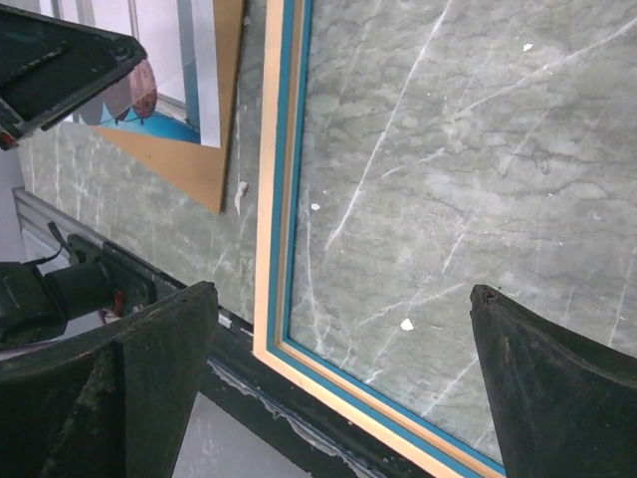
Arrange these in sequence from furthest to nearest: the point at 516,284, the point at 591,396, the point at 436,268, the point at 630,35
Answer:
the point at 436,268 > the point at 516,284 > the point at 630,35 > the point at 591,396

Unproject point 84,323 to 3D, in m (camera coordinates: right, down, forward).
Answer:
(-0.309, 0.111, 0.601)

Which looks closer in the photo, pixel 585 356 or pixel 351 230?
pixel 585 356

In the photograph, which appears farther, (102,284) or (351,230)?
(102,284)

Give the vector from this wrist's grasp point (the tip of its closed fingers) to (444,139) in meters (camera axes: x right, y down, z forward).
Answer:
(0.063, -0.074, 0.091)

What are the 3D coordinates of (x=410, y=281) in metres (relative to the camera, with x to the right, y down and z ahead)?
(0.061, 0.028, 0.280)

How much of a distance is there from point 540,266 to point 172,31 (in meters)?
0.337

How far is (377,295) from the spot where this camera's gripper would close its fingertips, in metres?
0.158

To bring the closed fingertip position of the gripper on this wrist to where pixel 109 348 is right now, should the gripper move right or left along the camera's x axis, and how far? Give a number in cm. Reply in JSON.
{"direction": "left", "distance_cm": 5.0}

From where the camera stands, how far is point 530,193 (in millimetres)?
216

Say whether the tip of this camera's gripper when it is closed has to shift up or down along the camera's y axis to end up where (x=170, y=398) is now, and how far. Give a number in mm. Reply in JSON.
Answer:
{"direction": "down", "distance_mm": 24}

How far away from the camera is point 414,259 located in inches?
10.79

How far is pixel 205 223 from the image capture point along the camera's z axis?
417mm

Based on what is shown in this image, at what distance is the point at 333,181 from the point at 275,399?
0.230 meters

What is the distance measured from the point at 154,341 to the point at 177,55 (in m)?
0.326

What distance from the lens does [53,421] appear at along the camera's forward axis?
75 millimetres

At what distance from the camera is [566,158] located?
201 millimetres

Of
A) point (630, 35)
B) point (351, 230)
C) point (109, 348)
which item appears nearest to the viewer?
point (109, 348)

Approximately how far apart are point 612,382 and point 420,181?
0.203 m

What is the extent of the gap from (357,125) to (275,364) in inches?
8.21

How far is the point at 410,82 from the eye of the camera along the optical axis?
24.4 cm

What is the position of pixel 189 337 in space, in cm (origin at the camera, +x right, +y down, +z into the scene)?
(-3.7, 2.8, 12.9)

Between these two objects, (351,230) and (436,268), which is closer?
(436,268)

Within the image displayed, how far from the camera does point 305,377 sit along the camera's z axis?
345 mm

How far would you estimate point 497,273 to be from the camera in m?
0.239

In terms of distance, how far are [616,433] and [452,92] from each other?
0.204m

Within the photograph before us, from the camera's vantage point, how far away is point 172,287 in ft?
1.597
